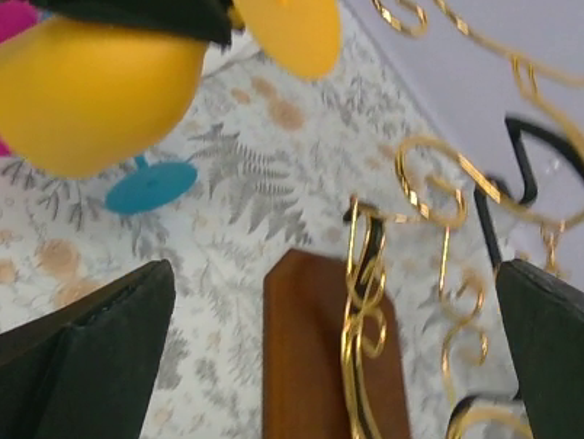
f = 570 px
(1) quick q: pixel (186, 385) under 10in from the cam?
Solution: no
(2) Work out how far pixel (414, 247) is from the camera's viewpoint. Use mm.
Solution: Approximately 629mm.
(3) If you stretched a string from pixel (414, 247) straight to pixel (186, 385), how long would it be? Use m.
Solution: The distance is about 0.307m.
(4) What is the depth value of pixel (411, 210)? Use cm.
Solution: Pixel (411, 210) sits about 66.2cm away.
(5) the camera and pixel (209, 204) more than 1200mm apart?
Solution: no
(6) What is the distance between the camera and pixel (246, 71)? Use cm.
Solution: 64.3cm from the camera.
